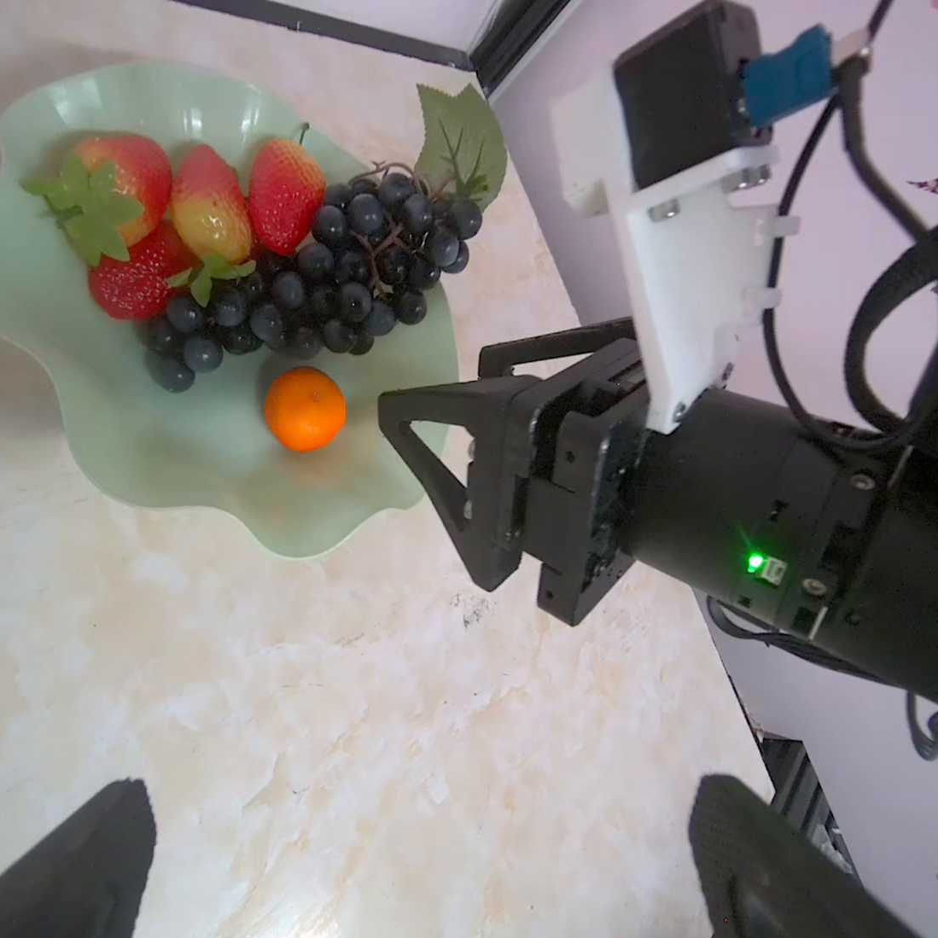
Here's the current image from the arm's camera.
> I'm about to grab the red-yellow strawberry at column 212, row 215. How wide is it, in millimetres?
34 millimetres
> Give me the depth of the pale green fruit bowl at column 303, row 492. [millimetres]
277 millimetres
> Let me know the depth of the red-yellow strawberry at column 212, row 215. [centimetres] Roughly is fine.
26 centimetres
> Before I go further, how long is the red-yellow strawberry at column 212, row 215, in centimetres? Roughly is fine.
5 centimetres
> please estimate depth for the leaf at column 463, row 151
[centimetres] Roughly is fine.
32 centimetres
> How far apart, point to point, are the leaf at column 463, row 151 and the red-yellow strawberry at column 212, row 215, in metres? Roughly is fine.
0.14 metres
